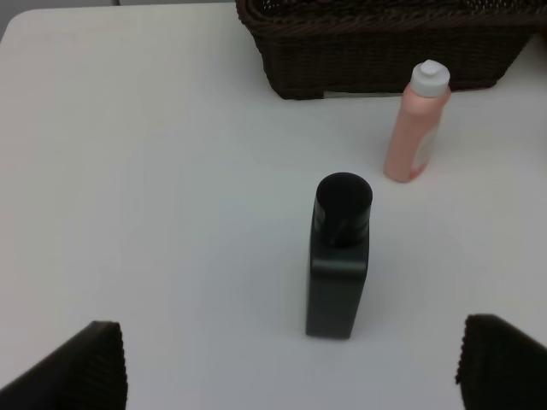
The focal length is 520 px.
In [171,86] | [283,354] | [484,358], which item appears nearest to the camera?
[484,358]

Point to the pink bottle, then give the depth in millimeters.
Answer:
(416, 124), 403 millimeters

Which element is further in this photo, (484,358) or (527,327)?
(527,327)

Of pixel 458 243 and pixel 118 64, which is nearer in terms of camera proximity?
pixel 458 243

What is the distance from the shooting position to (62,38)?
1.960ft

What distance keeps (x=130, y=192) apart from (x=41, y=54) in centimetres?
23.5

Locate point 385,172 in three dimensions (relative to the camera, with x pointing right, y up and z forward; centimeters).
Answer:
(9.9, 3.3, 47.8)

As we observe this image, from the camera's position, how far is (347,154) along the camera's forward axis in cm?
49.3

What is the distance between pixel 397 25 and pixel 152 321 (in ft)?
1.029

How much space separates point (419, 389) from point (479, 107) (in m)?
0.307

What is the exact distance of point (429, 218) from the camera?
0.447m

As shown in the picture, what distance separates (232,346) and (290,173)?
0.172 meters

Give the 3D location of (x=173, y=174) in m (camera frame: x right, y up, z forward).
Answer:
(-0.096, 0.030, 0.475)

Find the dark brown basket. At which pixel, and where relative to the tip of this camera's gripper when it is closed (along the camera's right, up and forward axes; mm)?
(385,60), offset (97, 169, 366)

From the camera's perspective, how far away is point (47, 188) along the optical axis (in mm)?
462

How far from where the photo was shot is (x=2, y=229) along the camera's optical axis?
0.434 m

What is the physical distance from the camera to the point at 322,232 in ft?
0.957

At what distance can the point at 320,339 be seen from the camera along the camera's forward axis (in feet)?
1.240

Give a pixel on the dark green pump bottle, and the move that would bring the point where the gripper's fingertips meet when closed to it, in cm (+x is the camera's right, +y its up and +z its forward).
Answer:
(341,266), offset (3.3, -0.3, 16.9)

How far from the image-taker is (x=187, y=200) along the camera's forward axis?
1.498 ft
